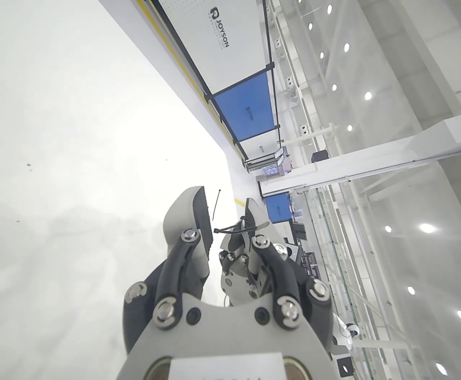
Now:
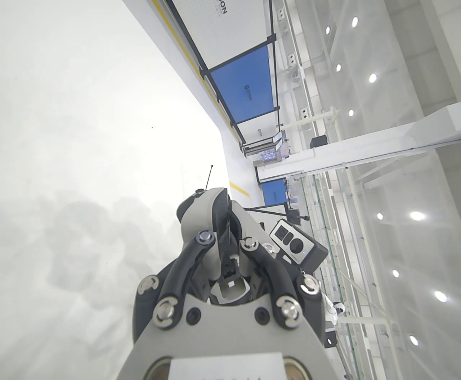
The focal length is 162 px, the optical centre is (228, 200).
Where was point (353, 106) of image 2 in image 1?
[352, 122]
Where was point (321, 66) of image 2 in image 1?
[317, 86]
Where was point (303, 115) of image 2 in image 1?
[302, 131]
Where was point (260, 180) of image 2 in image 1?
[264, 194]
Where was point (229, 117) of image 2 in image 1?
[232, 135]
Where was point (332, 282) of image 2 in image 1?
[343, 301]
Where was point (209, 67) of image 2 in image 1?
[212, 93]
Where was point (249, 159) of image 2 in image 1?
[252, 175]
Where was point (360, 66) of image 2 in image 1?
[355, 85]
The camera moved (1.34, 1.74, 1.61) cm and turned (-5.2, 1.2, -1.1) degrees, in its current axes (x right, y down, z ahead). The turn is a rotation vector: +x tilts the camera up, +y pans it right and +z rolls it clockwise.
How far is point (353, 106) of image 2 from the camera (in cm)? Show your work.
Match in image 1: (352, 122)
Lens distortion: small
With the camera's turn undone = (352, 122) rotated by (5.2, -1.2, 1.1) degrees = (354, 107)
Parallax in x = 354 - 353 = 1 px, too small to triangulate
Depth ≈ 344.8 cm
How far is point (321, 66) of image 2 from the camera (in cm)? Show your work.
Match in image 1: (317, 86)
Lens distortion: small
With the camera's turn undone = (317, 86) rotated by (5.2, -1.2, 1.1) degrees = (321, 66)
Parallax in x = 321 - 321 = 0 px, too small to triangulate
Depth ≈ 395.5 cm
